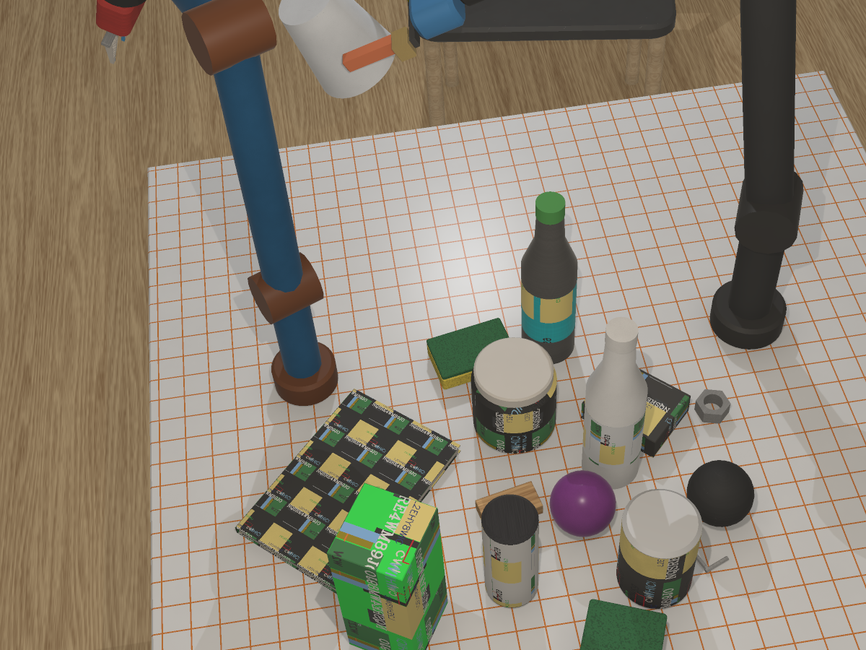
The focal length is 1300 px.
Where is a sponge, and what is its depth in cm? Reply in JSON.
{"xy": [462, 351], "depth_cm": 144.6}
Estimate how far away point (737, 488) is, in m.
1.27
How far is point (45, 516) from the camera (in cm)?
215.0
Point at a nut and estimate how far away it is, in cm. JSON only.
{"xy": [713, 399], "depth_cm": 140.7}
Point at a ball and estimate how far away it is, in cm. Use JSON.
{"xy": [582, 503], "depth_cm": 127.4}
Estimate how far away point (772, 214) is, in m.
1.29
